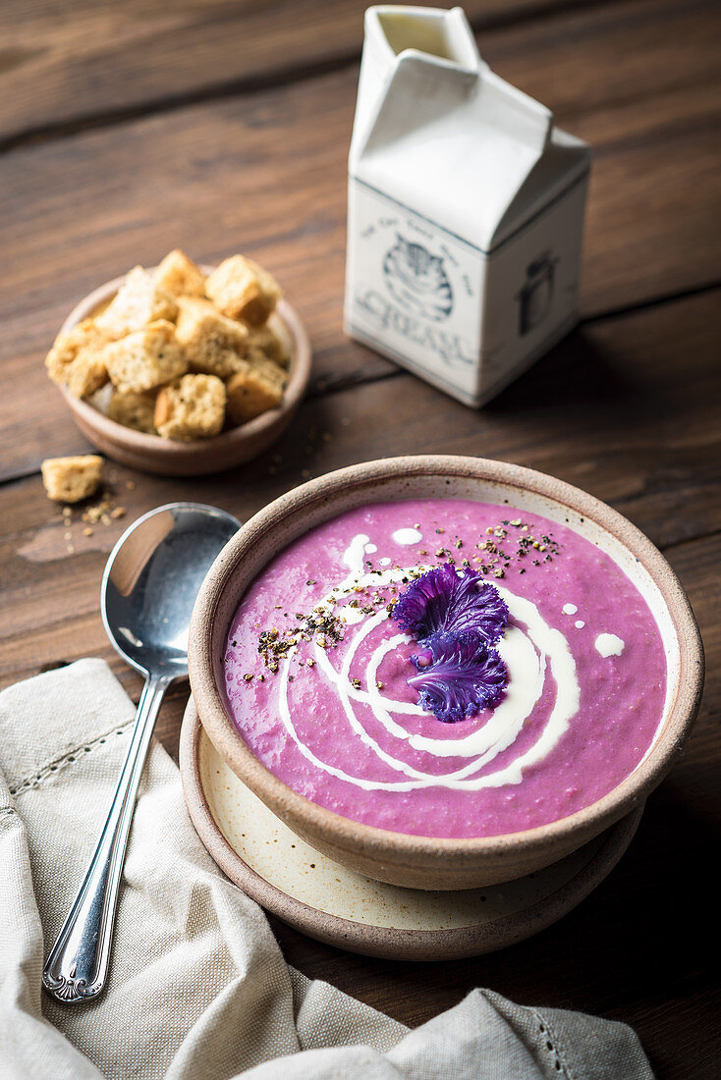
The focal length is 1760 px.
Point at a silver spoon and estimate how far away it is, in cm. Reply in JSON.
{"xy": [159, 654], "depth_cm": 56.1}
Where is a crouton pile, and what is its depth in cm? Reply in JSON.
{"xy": [182, 349], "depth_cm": 60.1}
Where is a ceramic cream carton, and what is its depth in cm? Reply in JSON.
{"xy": [459, 211], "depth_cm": 59.3}
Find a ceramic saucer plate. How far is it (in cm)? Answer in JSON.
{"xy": [368, 898], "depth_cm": 50.2}
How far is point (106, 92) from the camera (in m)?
0.770
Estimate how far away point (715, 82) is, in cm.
77.1
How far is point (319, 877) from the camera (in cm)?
50.6
